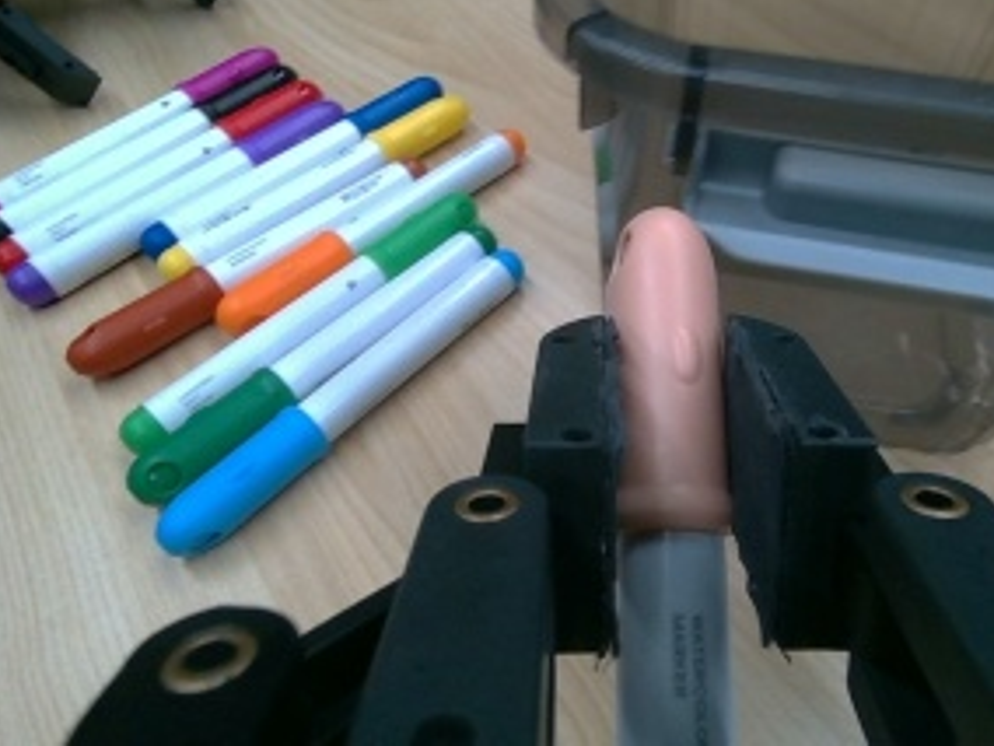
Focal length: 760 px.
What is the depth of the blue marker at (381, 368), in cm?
22.2
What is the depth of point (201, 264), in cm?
25.5
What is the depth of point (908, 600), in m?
0.061
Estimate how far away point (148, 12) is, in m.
0.382
